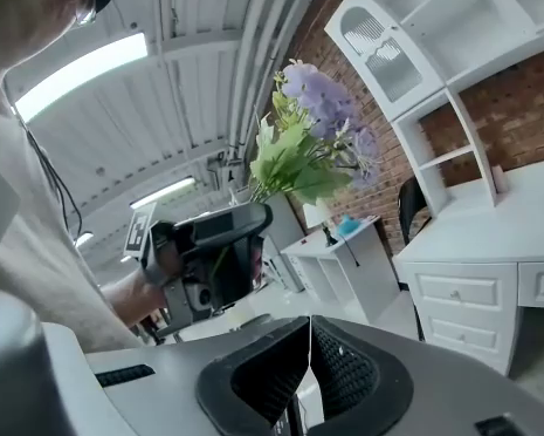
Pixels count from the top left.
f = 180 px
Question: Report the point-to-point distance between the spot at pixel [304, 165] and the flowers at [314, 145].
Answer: 22 millimeters

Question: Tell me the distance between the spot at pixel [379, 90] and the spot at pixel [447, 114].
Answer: 405 millimeters

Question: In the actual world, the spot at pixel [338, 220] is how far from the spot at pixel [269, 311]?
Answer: 1620 millimeters

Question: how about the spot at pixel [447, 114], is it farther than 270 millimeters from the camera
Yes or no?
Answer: yes

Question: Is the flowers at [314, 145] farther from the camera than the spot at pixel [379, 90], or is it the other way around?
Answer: the spot at pixel [379, 90]

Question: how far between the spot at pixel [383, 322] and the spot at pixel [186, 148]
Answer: 3556 millimeters

